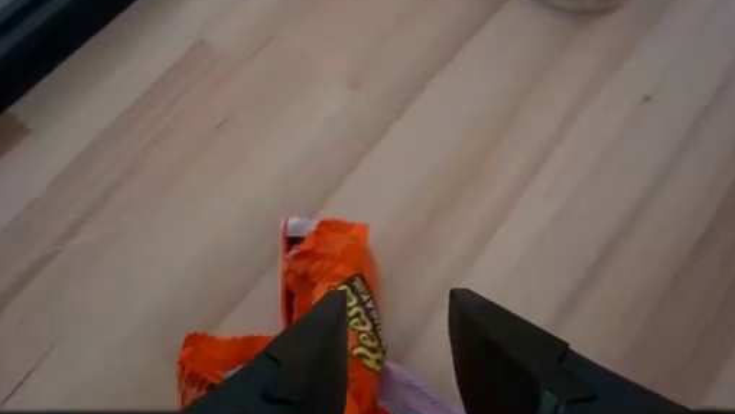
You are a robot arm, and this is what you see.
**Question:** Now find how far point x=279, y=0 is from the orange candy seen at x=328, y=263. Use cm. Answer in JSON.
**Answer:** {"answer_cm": 12.9}

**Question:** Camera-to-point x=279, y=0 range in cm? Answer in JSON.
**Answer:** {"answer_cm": 21.2}

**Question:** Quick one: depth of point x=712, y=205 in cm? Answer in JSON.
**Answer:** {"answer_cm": 18.1}

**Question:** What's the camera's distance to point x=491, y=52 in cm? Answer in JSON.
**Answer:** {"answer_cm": 20.4}

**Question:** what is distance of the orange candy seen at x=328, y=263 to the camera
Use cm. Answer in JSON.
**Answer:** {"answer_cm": 15.3}

